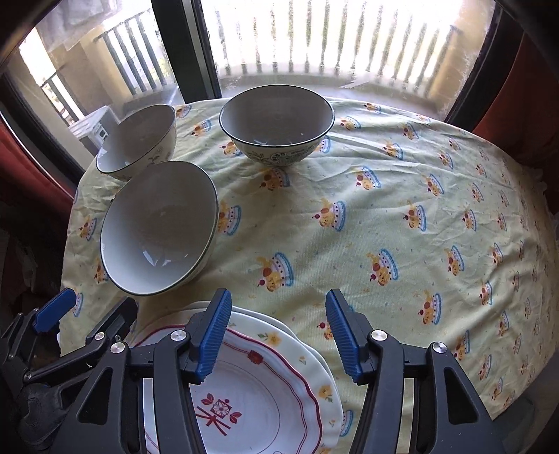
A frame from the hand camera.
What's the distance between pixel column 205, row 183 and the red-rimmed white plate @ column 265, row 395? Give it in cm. 18.8 centimeters.
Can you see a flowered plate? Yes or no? Yes.
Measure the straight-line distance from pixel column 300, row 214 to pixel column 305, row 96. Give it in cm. 15.3 centimeters.
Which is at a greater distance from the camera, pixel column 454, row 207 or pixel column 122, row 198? Pixel column 454, row 207.
